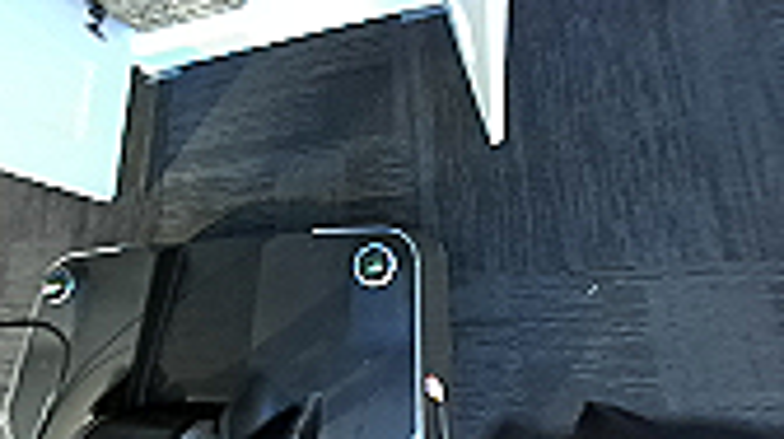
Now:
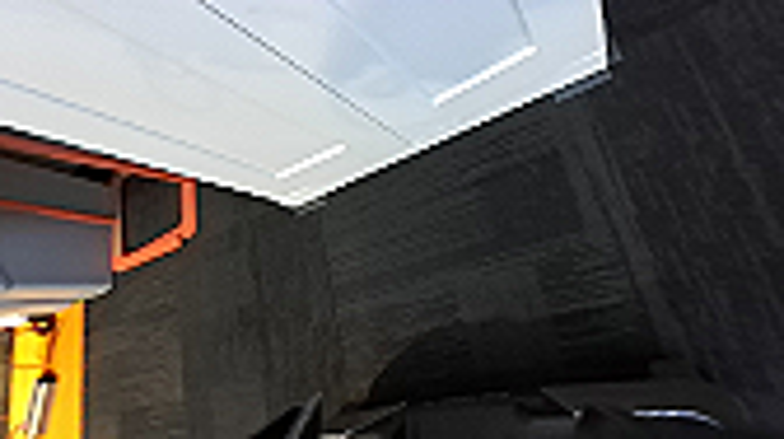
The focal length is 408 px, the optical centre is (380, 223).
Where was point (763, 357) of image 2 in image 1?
[485, 245]
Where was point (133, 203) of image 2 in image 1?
out of view
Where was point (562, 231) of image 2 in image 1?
[375, 132]
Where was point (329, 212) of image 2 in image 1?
[179, 85]
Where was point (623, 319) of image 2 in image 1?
[400, 209]
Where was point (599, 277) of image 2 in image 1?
[392, 174]
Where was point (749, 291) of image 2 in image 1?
[490, 196]
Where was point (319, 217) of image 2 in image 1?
[168, 88]
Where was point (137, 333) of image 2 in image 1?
out of view
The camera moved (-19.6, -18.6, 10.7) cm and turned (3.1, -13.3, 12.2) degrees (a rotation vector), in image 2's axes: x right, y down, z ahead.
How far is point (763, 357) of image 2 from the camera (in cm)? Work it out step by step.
Same point in image 1: (485, 245)
Lens distortion: small
Without the rotation = (485, 245) rotated by (-3.1, 13.3, -12.2) degrees = (599, 235)
Shift in x = 599 - 763 = -164 px
Pixels from centre = 599 - 380 = 219 px
Depth = (focal length · move right - pixels from centre · move ahead) / shift = (408 · (-19.6) - 219 · 10.7) / (-164) = (-7996.8 - 2343.3) / (-164) = -10340.1 / (-164) = 63.0 cm
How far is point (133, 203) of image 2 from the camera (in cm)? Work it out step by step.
Same point in image 1: out of view, so can't triangulate
Estimated depth ≈ 155.8 cm
